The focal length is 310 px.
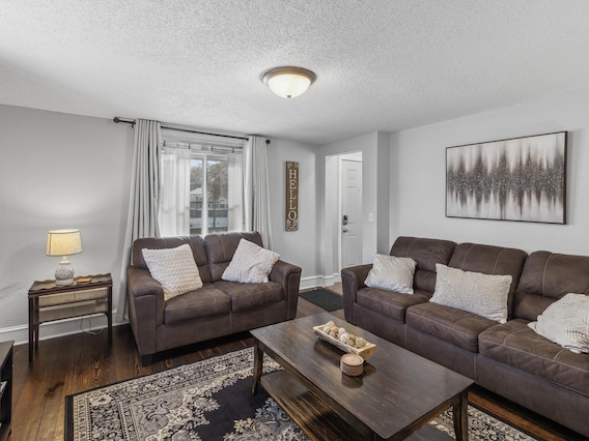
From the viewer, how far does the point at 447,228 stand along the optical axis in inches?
145

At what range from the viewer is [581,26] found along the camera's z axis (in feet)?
5.62

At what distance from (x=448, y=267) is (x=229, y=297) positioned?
7.19 ft

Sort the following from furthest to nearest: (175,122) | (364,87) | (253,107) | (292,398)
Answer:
(175,122) → (253,107) → (364,87) → (292,398)

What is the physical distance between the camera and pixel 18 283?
313 centimetres

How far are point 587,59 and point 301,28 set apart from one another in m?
1.97

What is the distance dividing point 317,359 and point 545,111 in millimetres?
2998

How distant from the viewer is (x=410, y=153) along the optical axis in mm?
4077

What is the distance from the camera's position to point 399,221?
13.9ft

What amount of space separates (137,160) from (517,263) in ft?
13.4

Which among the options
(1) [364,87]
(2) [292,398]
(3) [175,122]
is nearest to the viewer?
(2) [292,398]

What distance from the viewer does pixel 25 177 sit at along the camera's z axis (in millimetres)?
3143

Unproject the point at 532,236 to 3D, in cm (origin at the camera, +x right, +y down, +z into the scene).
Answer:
(229, 15, 299)

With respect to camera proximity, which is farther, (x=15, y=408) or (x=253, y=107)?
(x=253, y=107)

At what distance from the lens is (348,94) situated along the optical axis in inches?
109

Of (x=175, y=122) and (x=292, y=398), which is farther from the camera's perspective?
(x=175, y=122)

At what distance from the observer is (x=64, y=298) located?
9.97 feet

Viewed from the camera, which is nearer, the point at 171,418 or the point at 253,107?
the point at 171,418

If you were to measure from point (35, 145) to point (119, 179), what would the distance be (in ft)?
2.68

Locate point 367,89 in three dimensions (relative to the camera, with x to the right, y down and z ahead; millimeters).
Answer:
(625, -1123, 2655)

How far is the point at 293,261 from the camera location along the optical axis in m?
4.96

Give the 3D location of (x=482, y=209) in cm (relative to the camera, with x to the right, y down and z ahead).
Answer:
(202, -12, 333)

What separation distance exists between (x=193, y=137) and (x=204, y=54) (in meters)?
2.13
